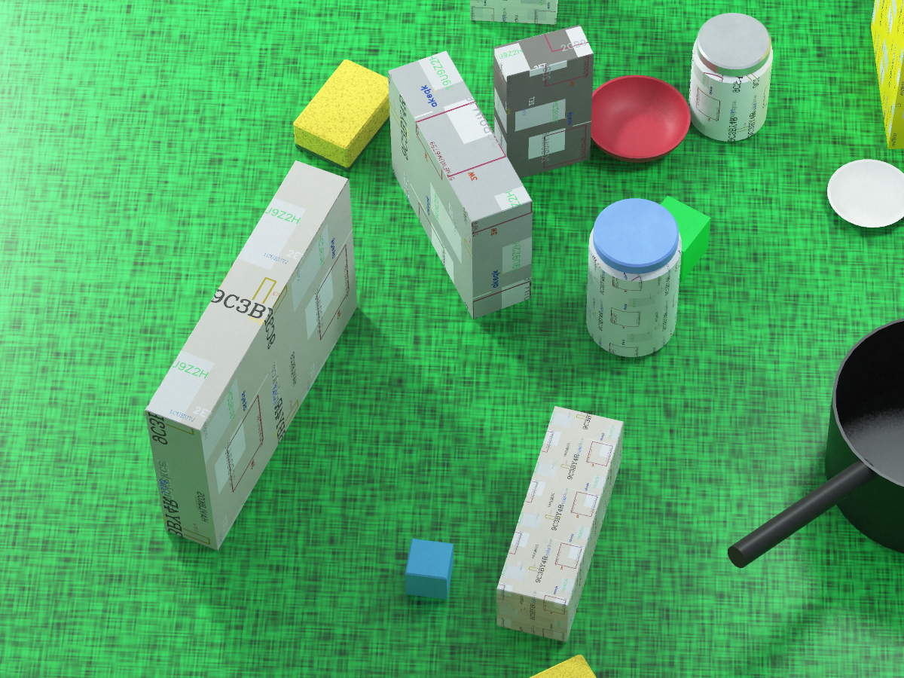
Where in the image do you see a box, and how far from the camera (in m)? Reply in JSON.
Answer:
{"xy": [254, 355], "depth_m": 2.828}

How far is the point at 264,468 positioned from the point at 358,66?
47.2cm

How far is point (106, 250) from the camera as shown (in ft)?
10.262

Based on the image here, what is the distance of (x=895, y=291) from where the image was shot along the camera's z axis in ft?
10.126

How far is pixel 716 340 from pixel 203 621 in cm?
58.1

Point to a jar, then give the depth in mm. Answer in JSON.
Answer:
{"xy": [633, 277], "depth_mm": 2934}

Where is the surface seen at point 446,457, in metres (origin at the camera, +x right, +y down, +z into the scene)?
(-0.005, 0.113, 2.982)

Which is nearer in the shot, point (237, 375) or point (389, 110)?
point (237, 375)

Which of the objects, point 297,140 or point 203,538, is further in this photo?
point 297,140

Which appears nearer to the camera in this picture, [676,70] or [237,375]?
[237,375]

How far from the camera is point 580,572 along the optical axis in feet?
9.342

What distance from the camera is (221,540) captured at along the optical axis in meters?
2.924

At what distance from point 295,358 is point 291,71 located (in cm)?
42.9

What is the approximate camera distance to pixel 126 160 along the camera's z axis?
319.3 cm

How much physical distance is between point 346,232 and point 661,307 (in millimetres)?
311

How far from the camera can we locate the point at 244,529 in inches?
115.71

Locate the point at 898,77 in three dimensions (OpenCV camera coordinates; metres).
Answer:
(0.444, -0.260, 3.101)

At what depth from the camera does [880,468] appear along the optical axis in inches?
116.69

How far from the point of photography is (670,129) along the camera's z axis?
10.491 feet
